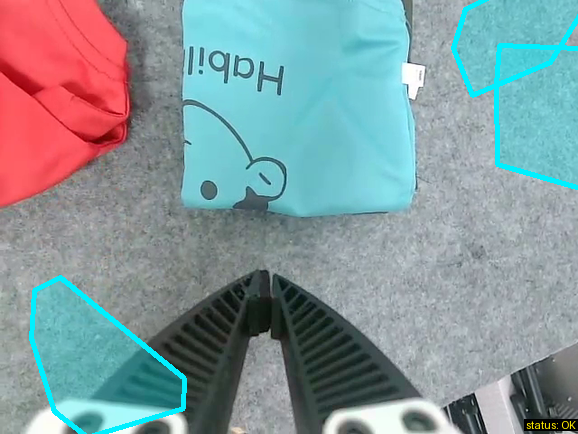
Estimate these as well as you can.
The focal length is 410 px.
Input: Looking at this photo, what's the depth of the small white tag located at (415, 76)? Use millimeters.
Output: 262
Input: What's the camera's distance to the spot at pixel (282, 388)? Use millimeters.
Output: 281
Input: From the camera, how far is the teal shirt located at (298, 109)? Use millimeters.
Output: 264
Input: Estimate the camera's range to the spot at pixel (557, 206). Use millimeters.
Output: 349
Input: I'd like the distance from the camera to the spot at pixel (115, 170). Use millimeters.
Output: 262
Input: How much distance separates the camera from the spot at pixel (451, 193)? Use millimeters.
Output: 324
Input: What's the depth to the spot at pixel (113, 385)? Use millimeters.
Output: 82
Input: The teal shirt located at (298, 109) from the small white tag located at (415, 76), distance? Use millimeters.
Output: 78
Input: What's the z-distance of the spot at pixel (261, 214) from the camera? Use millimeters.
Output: 284
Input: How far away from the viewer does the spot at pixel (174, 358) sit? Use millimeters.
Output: 92
